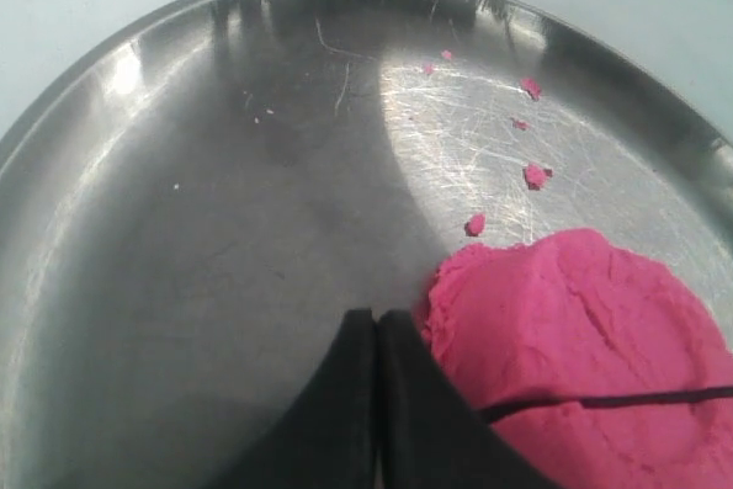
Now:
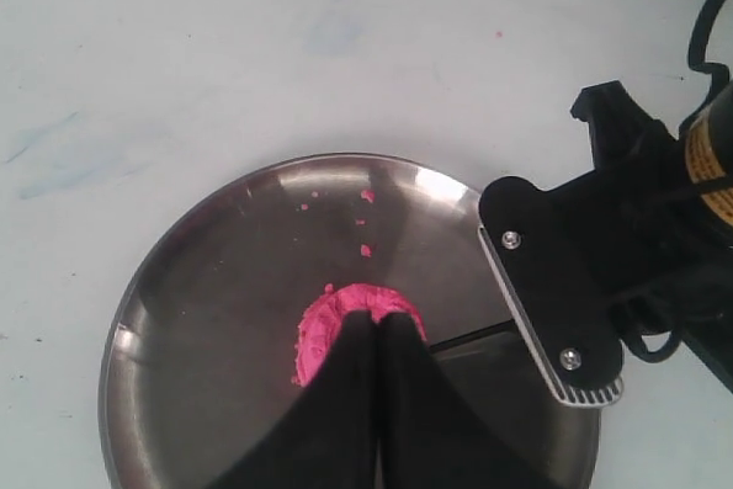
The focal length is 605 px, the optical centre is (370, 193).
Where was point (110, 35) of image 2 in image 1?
out of view
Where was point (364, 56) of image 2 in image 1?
out of view
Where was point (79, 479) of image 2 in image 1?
out of view
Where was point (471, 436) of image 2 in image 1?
on the gripper
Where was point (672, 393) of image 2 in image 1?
out of view
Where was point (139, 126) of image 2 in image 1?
out of view
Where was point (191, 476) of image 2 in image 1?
out of view
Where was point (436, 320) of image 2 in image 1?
hidden
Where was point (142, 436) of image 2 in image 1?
out of view
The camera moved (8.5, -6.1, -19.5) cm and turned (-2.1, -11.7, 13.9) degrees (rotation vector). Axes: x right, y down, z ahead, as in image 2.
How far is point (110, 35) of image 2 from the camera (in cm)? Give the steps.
In image 1: out of view, so can't triangulate
Depth ≈ 47.7 cm
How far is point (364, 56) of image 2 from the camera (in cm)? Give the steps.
In image 1: out of view, so can't triangulate
Depth ≈ 47.3 cm
